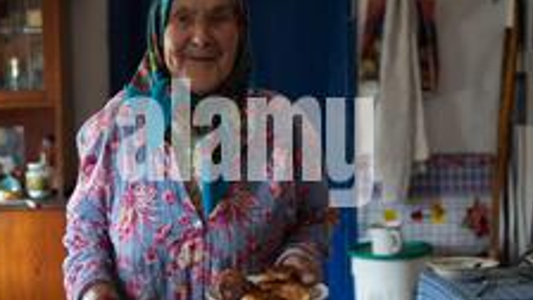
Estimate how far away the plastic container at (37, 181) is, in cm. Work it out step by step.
Edges: (37, 162), (37, 201)
True span ≈ 15.3 cm
Span in pixels = 201 − 162 = 39 px
Focal length ≈ 860 px
Distance = focal length × true span / span in pixels = 860 × 15.3 / 39 = 337.4 cm
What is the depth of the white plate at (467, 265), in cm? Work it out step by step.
Edges: (426, 267), (498, 267)
True span ≈ 20.0 cm
Span in pixels = 498 − 426 = 72 px
Distance = focal length × true span / span in pixels = 860 × 20.0 / 72 = 238.9 cm
